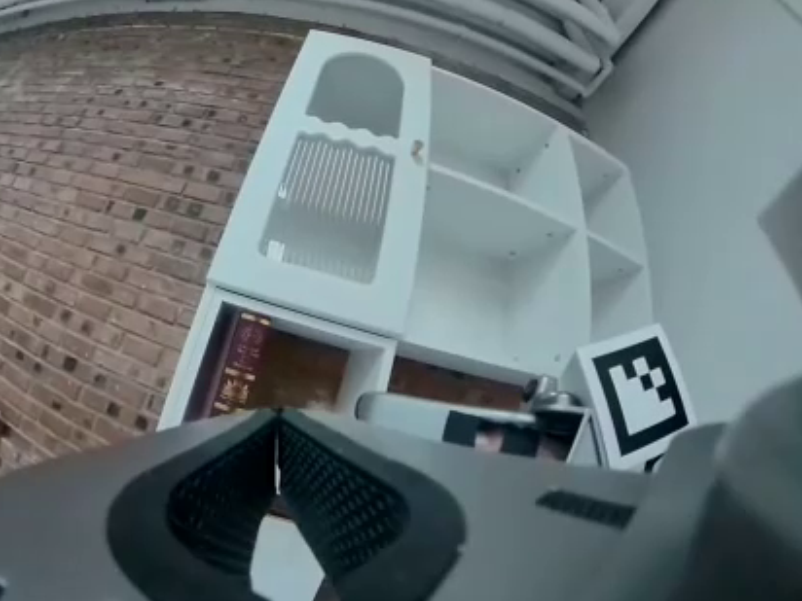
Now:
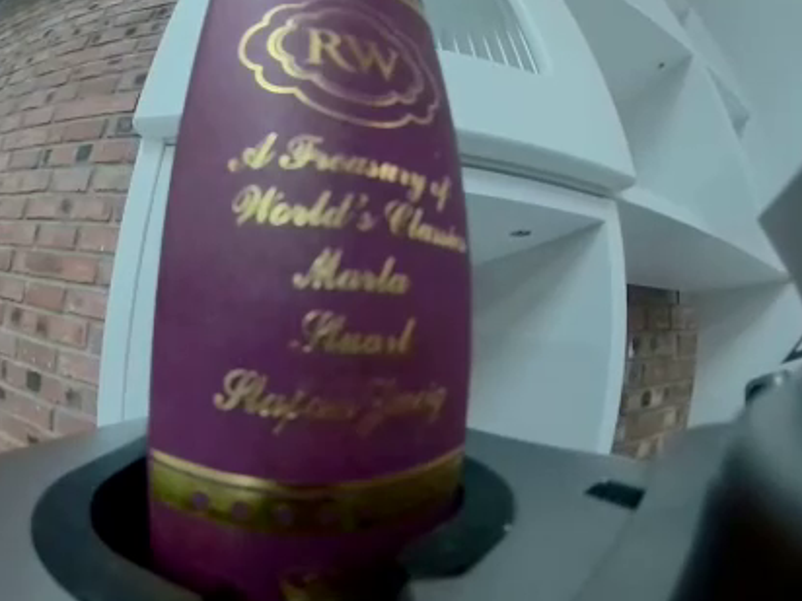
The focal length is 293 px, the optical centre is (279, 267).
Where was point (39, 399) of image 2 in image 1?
[72, 377]
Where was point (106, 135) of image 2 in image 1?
[158, 206]
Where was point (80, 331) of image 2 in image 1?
[116, 337]
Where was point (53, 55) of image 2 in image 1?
[122, 118]
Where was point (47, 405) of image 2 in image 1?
[77, 382]
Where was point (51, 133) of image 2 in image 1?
[115, 188]
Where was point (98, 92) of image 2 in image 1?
[155, 169]
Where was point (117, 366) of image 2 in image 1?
[185, 364]
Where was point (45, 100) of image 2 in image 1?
[112, 157]
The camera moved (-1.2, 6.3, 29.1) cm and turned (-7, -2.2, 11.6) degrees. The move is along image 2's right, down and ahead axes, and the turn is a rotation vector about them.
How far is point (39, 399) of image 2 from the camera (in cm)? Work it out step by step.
In image 1: (72, 377)
Lens distortion: too large to triangulate
Depth by eye ≈ 45.3 cm
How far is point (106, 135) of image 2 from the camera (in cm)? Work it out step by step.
In image 1: (158, 206)
Lens distortion: too large to triangulate
Depth by eye ≈ 52.1 cm
